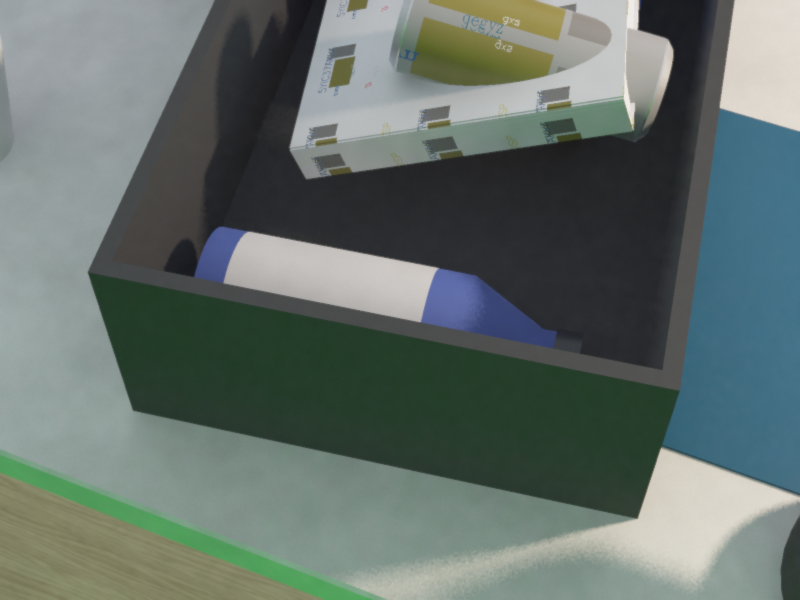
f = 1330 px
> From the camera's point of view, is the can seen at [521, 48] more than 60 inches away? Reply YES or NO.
NO.
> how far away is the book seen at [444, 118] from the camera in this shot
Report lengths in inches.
25.6
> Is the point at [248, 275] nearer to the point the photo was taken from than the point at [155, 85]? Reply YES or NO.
YES.
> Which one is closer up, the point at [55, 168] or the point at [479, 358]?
point at [479, 358]
